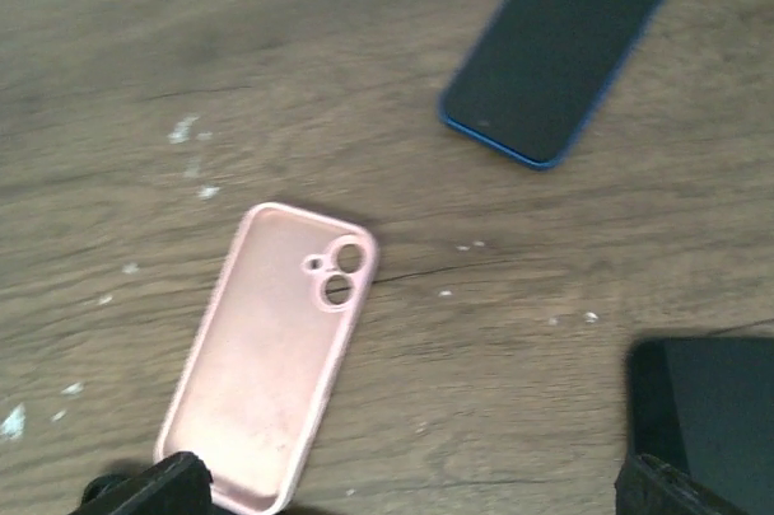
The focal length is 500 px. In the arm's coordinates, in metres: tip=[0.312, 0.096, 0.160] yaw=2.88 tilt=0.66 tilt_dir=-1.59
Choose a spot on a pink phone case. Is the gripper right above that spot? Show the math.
Pink phone case: pixel (273, 337)
Spot straight below the gripper: (469, 439)
Offset right in the picture ≈ -0.101 m
Offset up in the picture ≈ 0.051 m
Picture right, in the arm's axes = (cos(yaw), sin(yaw)) = (cos(2.88), sin(2.88)) = (-0.966, 0.259)
Picture up, in the arm's axes = (-sin(yaw), cos(yaw)) = (-0.259, -0.966)
Move = offset right · picture right + offset up · picture up = -0.101 · (-0.966, 0.259) + 0.051 · (-0.259, -0.966) = (0.084, -0.075) m
Target = tip + move = (0.312, 0.096) + (0.084, -0.075) = (0.396, 0.021) m
Distance to move = √(0.084² + (-0.075)²) = 0.113 m
Lined up (within 0.02 m)? 0.113 ≥ 0.02, so no
